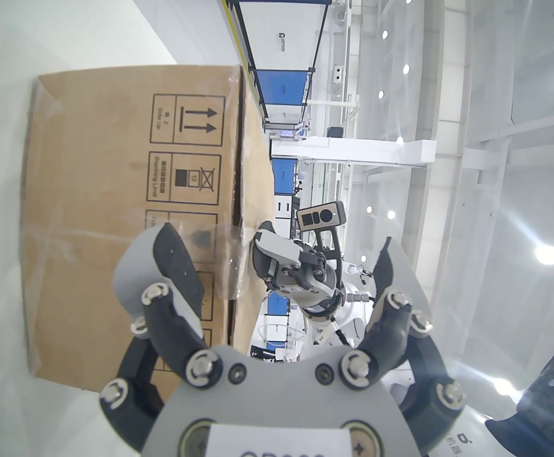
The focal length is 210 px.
Question: Say which is nearer to the lens: the spot at pixel (246,7) or the spot at pixel (322,56).
Answer: The spot at pixel (246,7).

Question: Which is more close to camera, the spot at pixel (362,249) or the spot at pixel (125,368)?
Answer: The spot at pixel (125,368).

Question: How far does the spot at pixel (493,74) lie from the point of view of this shot? Report lengths in metres. No need to be exact.
Answer: 4.4 m.

Question: Measure the straight-line distance from the spot at pixel (125,368) to the spot at pixel (322,56). Report lengths in metres. No need to be exact.
Answer: 7.5 m.

